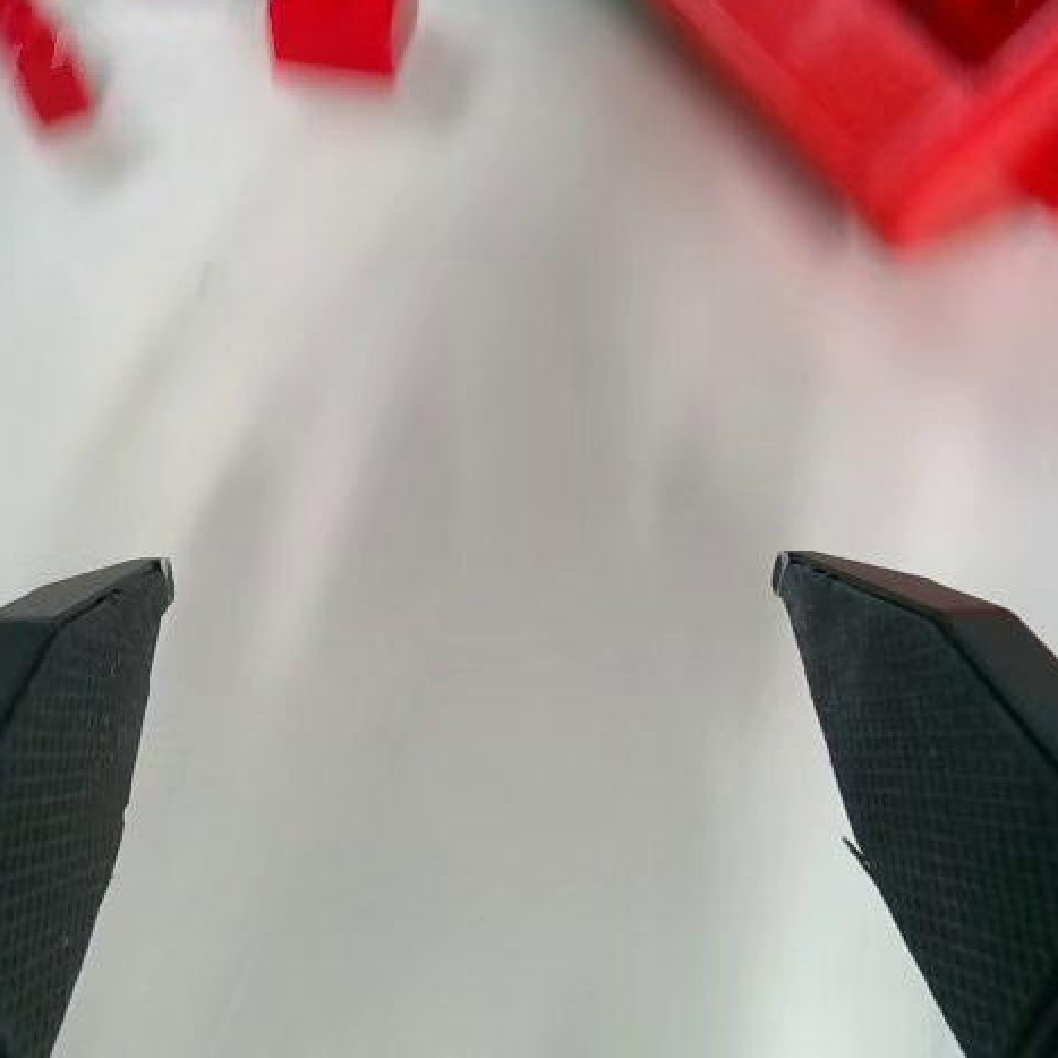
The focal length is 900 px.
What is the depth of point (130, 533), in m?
0.17
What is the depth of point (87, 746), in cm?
7.8
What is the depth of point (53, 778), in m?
0.07
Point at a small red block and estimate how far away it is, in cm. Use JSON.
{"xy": [345, 21], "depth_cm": 21.9}
